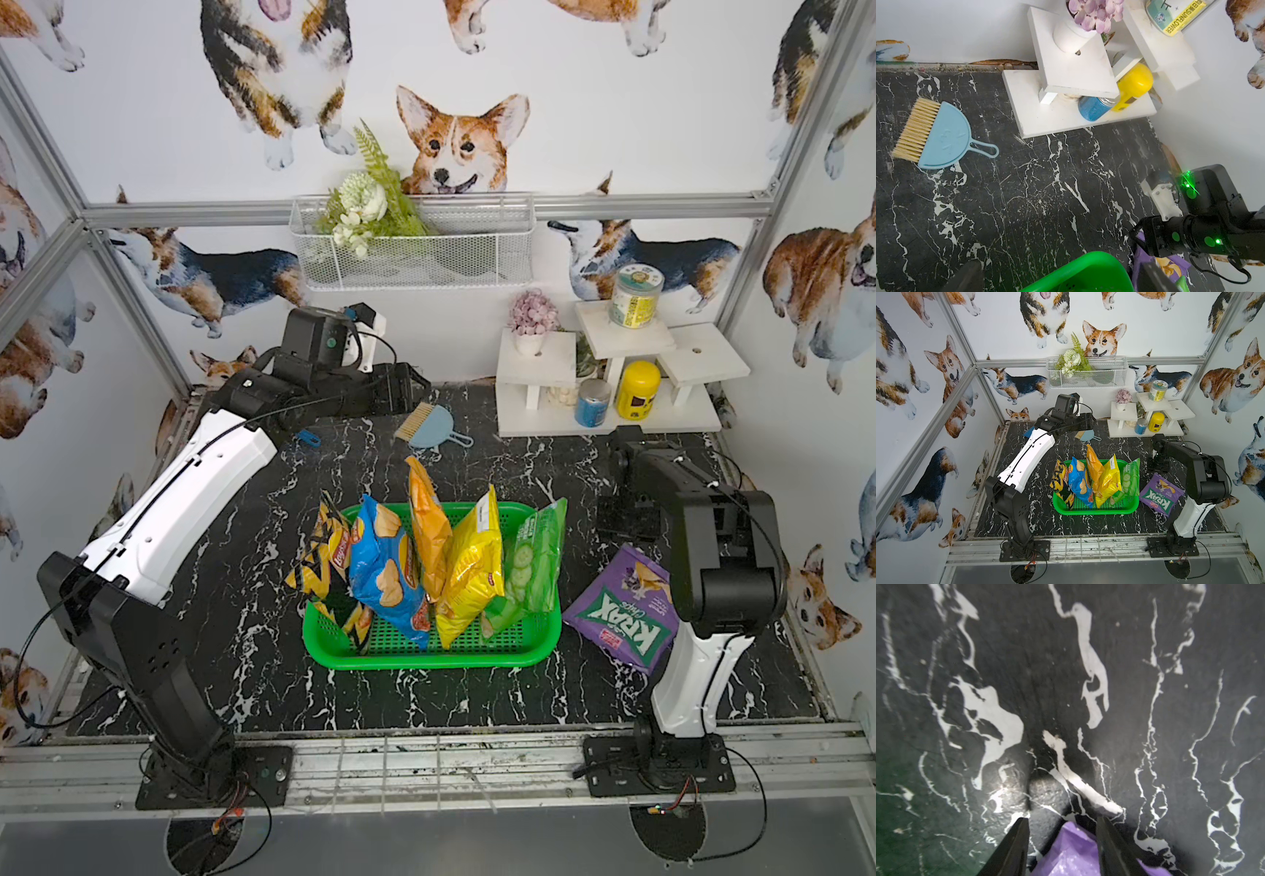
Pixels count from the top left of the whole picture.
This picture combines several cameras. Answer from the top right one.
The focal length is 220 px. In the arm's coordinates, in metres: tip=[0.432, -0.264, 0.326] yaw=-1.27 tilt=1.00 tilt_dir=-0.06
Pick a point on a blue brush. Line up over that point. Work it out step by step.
Blue brush: at (936, 135)
Going straight down, the gripper lands at: (964, 264)
Offset right in the image ≈ -0.079 m
Offset up in the image ≈ 0.189 m
Image right, in the arm's axes = (cos(yaw), sin(yaw)) = (cos(-1.27), sin(-1.27)) = (0.296, -0.955)
Image up, in the arm's axes = (-sin(yaw), cos(yaw)) = (0.955, 0.296)
Move = offset right × image right + offset up × image up = -0.079 × (0.296, -0.955) + 0.189 × (0.955, 0.296) = (0.157, 0.131) m
Goal = tip + move = (0.432, -0.264) + (0.157, 0.131) = (0.589, -0.133) m
Distance to move = √(0.157² + 0.131²) = 0.204 m
Lined up to begin with (within 0.02 m)? 0.204 ≥ 0.02, so no
